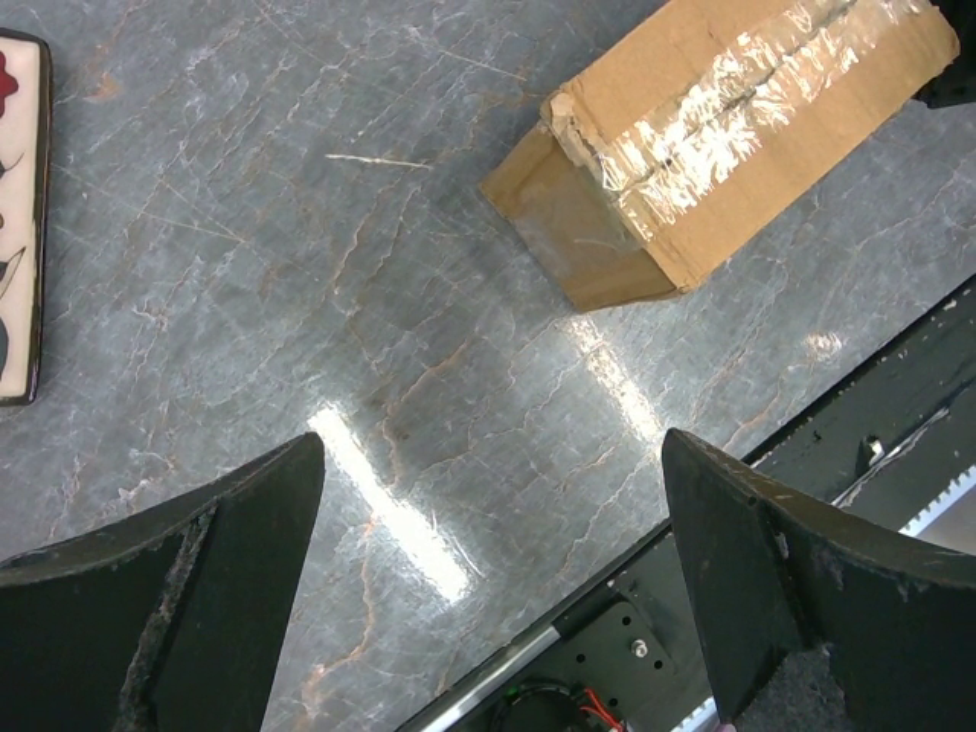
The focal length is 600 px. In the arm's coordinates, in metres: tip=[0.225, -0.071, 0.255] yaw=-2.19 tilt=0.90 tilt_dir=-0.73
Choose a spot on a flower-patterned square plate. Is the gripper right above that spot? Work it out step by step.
Flower-patterned square plate: at (28, 110)
Going straight down, the gripper lands at: (443, 402)
Offset right in the picture ~ -0.237 m
Offset up in the picture ~ 0.171 m
Picture right, in the arm's axes = (cos(yaw), sin(yaw)) = (cos(-2.19), sin(-2.19)) = (-0.580, -0.814)
Picture up, in the arm's axes = (-sin(yaw), cos(yaw)) = (0.814, -0.580)
Move = offset right * picture right + offset up * picture up = -0.237 * (-0.580, -0.814) + 0.171 * (0.814, -0.580) = (0.277, 0.094) m
Goal = tip + move = (0.225, -0.071) + (0.277, 0.094) = (0.502, 0.023) m
Length of the move = sqrt(0.277**2 + 0.094**2) = 0.293 m
Lined up (within 0.02 m)? 0.293 >= 0.02, so no
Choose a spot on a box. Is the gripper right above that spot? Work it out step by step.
Box: at (720, 110)
Going straight down, the gripper lands at: (443, 402)
Offset right in the picture ~ 0.124 m
Offset up in the picture ~ 0.141 m
Picture right, in the arm's axes = (cos(yaw), sin(yaw)) = (cos(-2.19), sin(-2.19)) = (-0.580, -0.814)
Picture up, in the arm's axes = (-sin(yaw), cos(yaw)) = (0.814, -0.580)
Move = offset right * picture right + offset up * picture up = 0.124 * (-0.580, -0.814) + 0.141 * (0.814, -0.580) = (0.043, -0.183) m
Goal = tip + move = (0.225, -0.071) + (0.043, -0.183) = (0.268, -0.254) m
Length of the move = sqrt(0.043**2 + (-0.183)**2) = 0.188 m
Lined up (within 0.02 m)? 0.188 >= 0.02, so no
